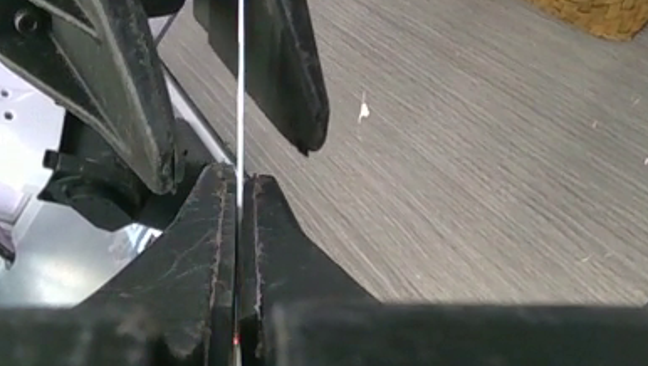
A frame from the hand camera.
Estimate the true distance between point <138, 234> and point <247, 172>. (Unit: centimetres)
Approximately 13.7 cm
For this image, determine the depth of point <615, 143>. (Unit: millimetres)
Approximately 381 mm
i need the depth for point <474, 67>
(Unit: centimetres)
Approximately 45.7 cm
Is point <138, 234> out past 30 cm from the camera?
Yes
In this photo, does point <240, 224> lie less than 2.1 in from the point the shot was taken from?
No
